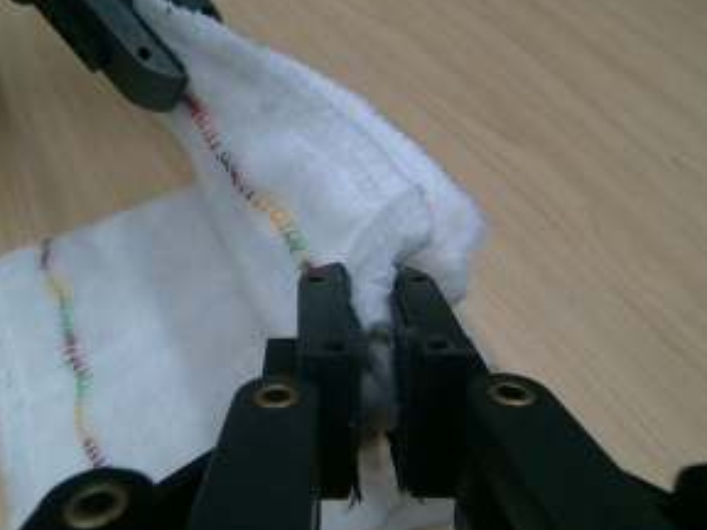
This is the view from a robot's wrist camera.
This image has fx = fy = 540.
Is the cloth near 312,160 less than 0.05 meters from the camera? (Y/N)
N

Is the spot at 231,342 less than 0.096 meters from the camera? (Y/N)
N

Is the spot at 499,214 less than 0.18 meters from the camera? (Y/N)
N

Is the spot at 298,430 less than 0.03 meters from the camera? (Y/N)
N

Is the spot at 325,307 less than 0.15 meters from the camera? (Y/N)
Y

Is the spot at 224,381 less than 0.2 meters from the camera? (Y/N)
Y

